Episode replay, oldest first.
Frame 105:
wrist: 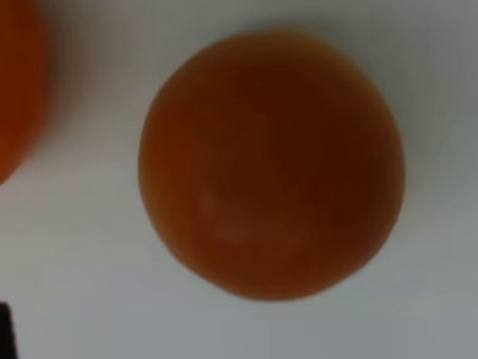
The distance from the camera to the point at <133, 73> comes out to 21.0 centimeters.
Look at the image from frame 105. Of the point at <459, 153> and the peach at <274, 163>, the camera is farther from the point at <459, 153>.
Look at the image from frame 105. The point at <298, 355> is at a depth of 22.4 centimeters.
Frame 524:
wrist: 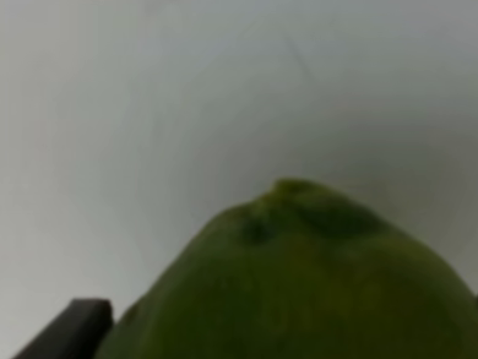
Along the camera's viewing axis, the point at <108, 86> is 15.0 centimeters out.
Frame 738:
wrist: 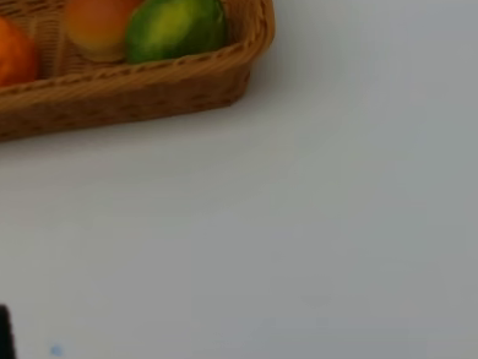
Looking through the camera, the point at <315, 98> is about 53.5 centimeters away.
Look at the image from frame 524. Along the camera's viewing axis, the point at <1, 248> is 15.9 centimeters out.
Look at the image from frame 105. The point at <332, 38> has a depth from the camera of 20.2 centimeters.
